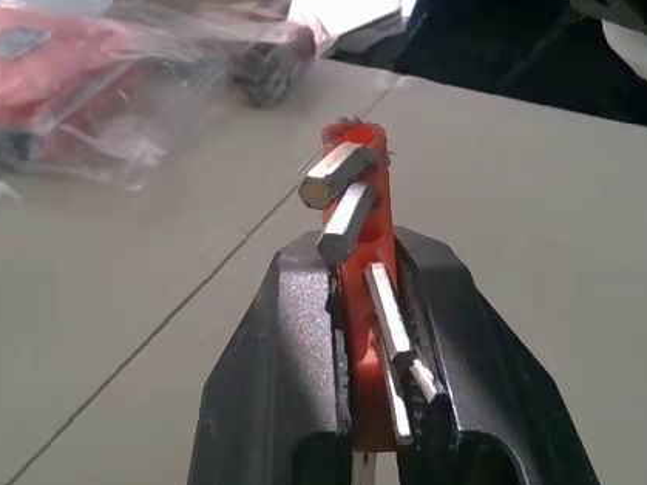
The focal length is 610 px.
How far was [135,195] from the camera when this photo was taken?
0.437 metres

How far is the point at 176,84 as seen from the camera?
20.43 inches

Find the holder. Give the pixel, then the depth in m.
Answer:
[363,275], 0.082 m

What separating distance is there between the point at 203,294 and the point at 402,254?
281mm

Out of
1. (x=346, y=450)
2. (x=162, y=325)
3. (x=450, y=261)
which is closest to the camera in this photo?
(x=346, y=450)

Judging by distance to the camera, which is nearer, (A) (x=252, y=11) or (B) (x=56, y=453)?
(B) (x=56, y=453)

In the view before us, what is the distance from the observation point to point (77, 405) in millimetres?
284

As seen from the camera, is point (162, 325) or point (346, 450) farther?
point (162, 325)

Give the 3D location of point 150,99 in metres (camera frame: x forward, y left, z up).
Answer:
(0.490, 0.141, 0.117)

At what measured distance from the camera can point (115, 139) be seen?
431 mm

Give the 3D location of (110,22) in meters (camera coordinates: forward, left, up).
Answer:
(0.542, 0.196, 0.202)

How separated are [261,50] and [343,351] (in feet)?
1.738

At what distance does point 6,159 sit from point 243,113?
0.707ft

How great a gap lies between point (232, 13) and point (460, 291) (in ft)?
2.044

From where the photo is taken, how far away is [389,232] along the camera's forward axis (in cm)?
8.5

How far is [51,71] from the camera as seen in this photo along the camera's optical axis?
450mm

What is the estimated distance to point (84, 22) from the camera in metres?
0.528

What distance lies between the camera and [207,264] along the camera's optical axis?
1.242 feet
